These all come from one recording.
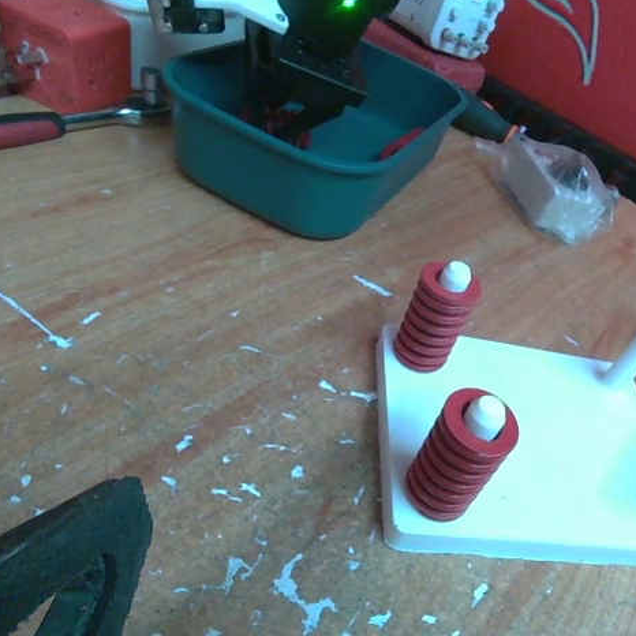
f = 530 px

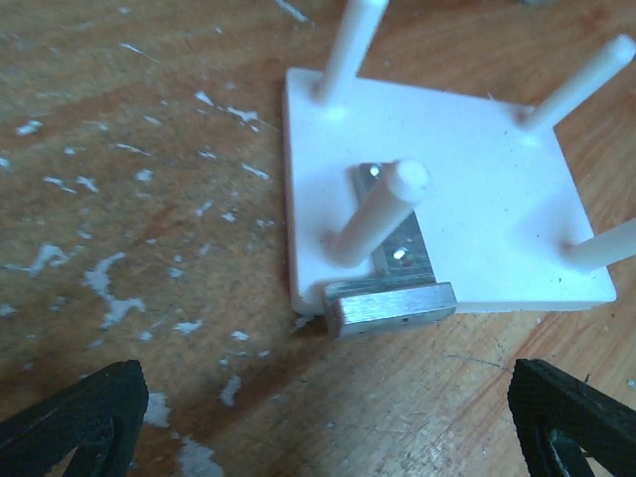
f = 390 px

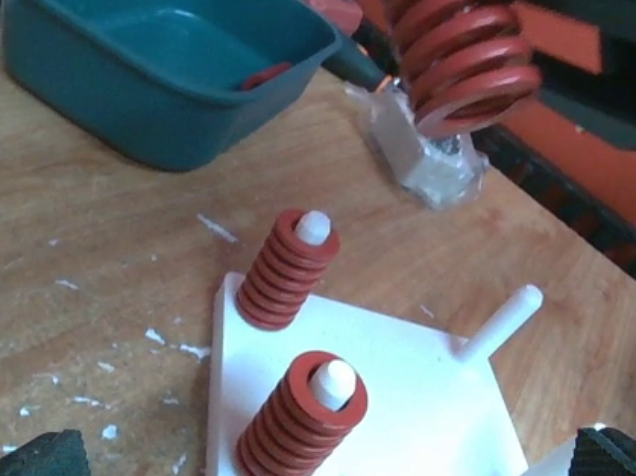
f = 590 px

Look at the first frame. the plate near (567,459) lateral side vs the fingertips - Right.
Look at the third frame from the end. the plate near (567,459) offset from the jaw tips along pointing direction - 135 millimetres.
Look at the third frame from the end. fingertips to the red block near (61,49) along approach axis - 312 millimetres.
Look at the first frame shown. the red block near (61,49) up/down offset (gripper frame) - Up by 80 millimetres.
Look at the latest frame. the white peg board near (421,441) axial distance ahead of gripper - 134 millimetres.
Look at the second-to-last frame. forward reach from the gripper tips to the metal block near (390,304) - 37 millimetres.
